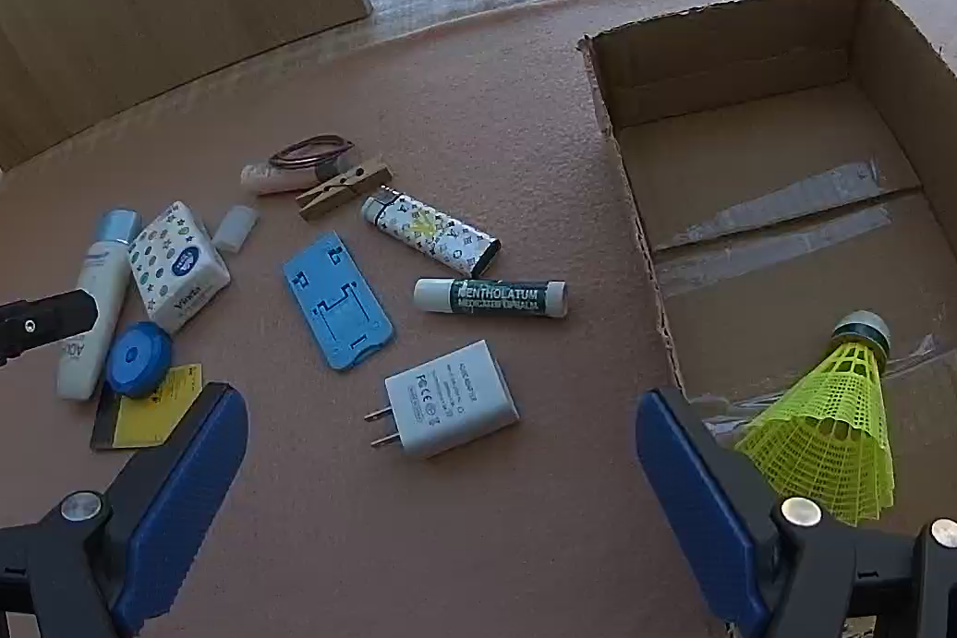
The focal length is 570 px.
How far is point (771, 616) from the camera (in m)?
0.050
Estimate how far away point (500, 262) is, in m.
0.276
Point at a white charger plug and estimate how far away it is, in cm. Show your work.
Location: (454, 398)
Opposite edges: (419, 367), (452, 447)
Size in pixels = sqrt((452 - 419)^2 + (447 - 367)^2) = 87 px
True size ≈ 3.6 cm
Depth = focal length * true size / size in pixels = 570 * 3.6 / 87 = 23.6 cm
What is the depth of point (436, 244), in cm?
28.2
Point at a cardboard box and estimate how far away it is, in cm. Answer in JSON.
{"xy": [813, 169], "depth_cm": 23.5}
